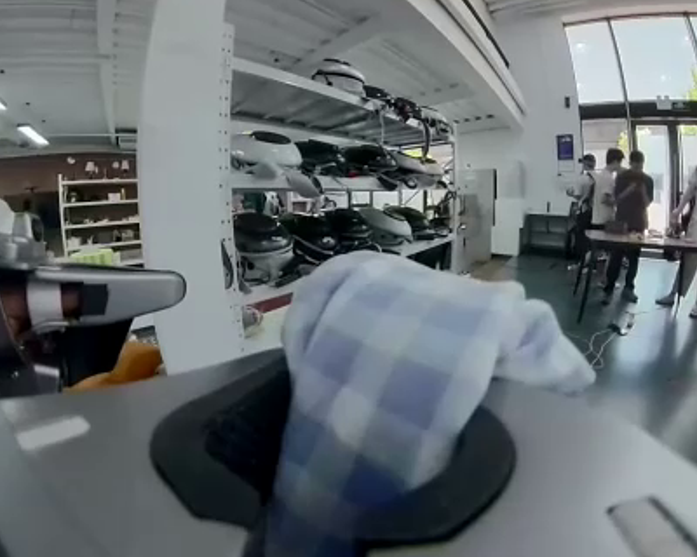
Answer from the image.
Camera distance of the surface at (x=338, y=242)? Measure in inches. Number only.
55.6
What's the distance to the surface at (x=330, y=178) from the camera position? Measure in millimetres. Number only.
1075
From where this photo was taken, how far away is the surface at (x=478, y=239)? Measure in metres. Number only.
4.513
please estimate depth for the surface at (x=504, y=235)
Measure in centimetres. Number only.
427.6
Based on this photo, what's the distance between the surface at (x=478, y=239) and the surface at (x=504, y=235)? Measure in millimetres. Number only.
470
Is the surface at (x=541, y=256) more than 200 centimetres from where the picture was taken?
yes
